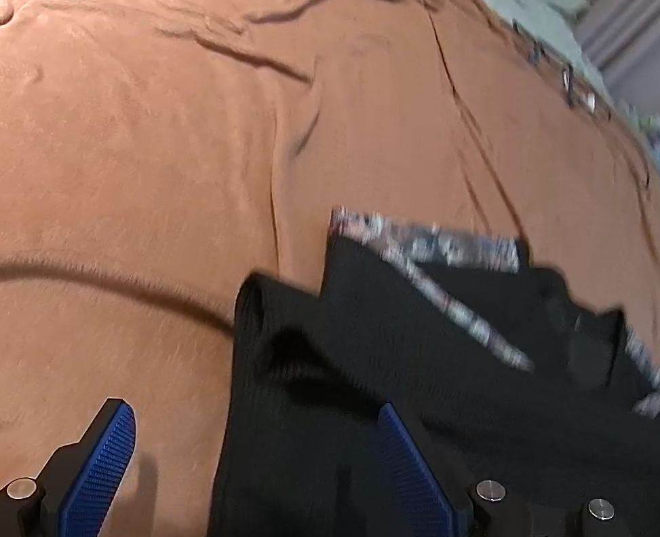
From where the picture was taken, the spot at (x=412, y=142) is about 321 millimetres away.
From the viewpoint of this photo, the spot at (x=231, y=27) is 288 millimetres away.
The spot at (x=412, y=142) and the spot at (x=338, y=37) sit about 129 millimetres from each other.
